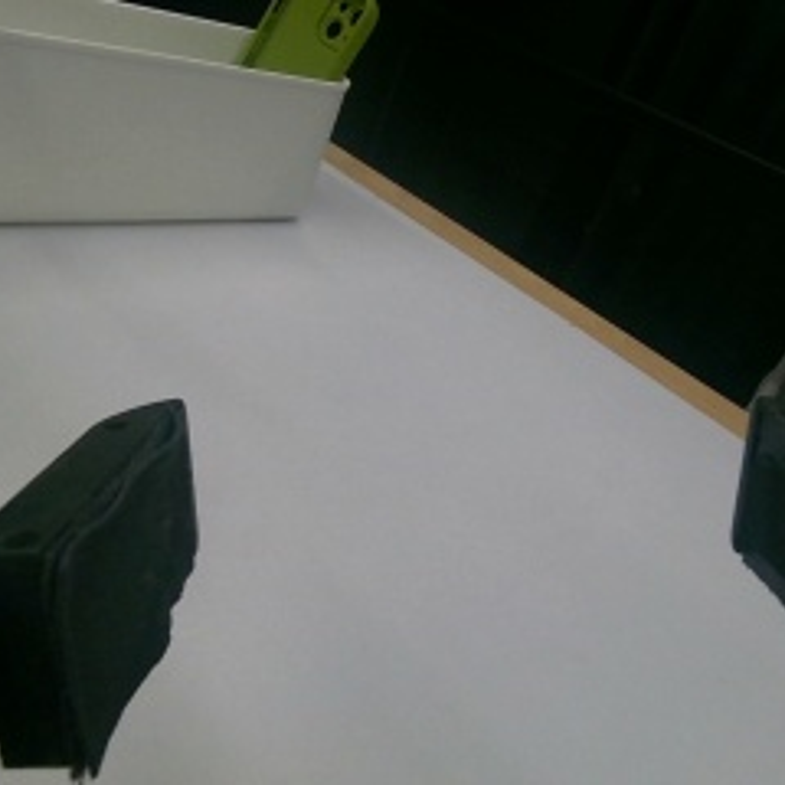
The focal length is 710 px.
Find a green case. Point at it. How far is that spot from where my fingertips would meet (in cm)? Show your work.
Where the fingertips would meet: pixel (460, 433), depth ≈ 11.2 cm
Green case: pixel (286, 44), depth ≈ 44.3 cm
Forward = object depth - fingertip depth = 44.3 - 11.2 = 33.1 cm
Right of the fingertips ≈ -8.2 cm
Down from the fingertips ≈ -22.4 cm
Distance = √(forward² + right² + down²) = √(33.1² + (-8.2)² + (-22.4)²) = 40.8 cm
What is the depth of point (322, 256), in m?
0.451
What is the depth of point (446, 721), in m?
0.211
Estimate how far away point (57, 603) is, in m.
0.062
